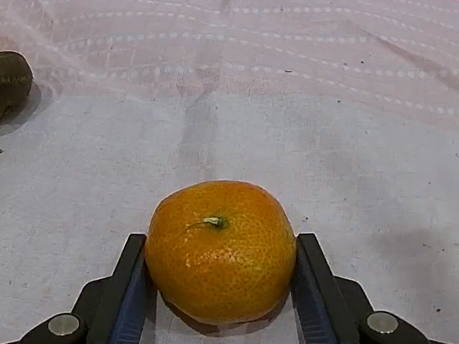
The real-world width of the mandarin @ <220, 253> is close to 0.04 metres.
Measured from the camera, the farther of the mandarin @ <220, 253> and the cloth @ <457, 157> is the cloth.
